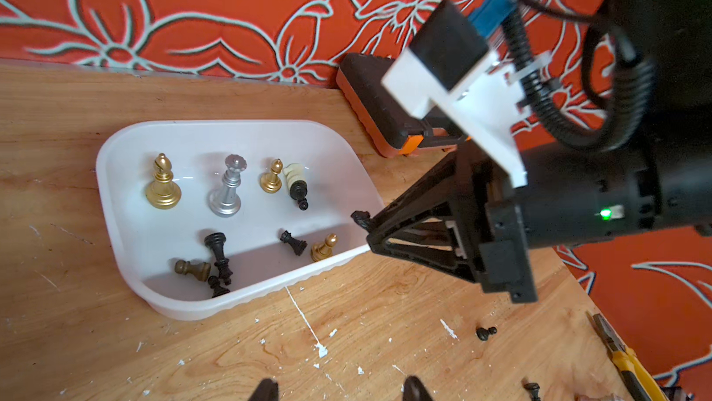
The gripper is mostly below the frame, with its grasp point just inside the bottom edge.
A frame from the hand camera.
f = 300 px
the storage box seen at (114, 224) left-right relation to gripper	left
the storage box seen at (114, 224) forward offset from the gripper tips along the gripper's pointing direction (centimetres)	12
